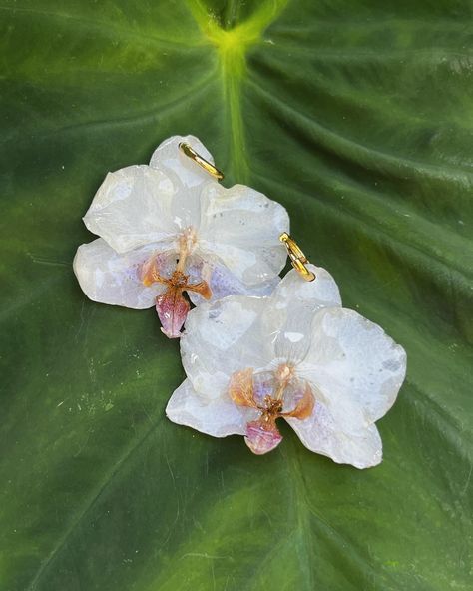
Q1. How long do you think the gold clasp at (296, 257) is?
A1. Approximately 1.3 cm

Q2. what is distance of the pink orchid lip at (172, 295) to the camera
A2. Approximately 28.1 cm

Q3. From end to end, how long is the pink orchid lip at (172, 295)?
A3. Approximately 1.9 cm

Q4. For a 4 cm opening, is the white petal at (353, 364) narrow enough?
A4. Yep

